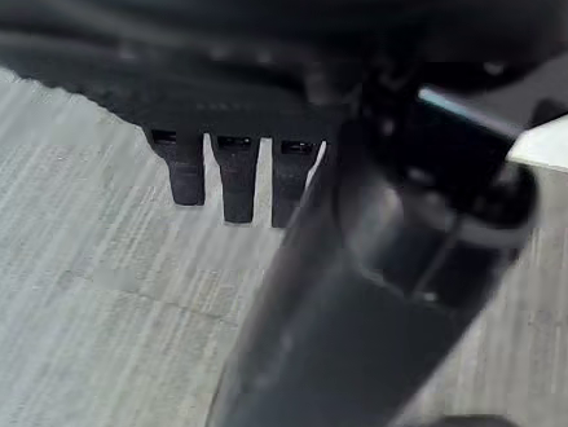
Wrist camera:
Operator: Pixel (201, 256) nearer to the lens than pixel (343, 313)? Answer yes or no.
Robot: no
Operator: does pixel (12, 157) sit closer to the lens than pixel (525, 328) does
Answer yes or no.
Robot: no
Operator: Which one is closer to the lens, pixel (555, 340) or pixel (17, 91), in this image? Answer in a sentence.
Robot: Comparing how far pixel (555, 340) and pixel (17, 91) are from the camera, the nearer is pixel (555, 340).
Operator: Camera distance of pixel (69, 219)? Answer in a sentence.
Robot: The estimated depth of pixel (69, 219) from the camera is 32.0 inches.
